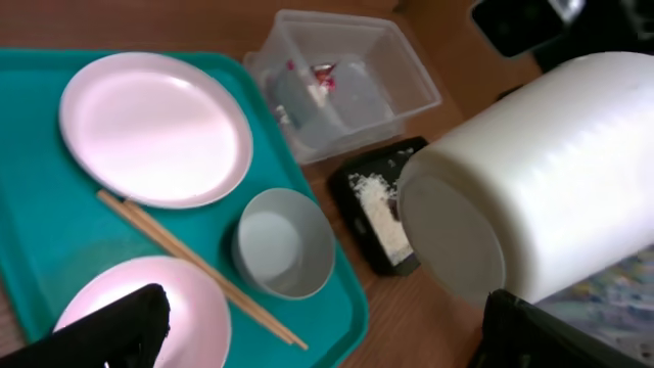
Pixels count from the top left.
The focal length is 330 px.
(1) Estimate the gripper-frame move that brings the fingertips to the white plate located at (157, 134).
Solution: left 18.2 cm / down 3.5 cm / forward 27.1 cm
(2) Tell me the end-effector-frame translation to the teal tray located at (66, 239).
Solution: left 21.8 cm / down 9.0 cm / forward 15.5 cm
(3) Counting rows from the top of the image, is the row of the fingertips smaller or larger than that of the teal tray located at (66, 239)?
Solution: larger
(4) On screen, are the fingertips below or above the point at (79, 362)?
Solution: above
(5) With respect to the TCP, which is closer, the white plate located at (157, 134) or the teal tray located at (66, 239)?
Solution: the teal tray
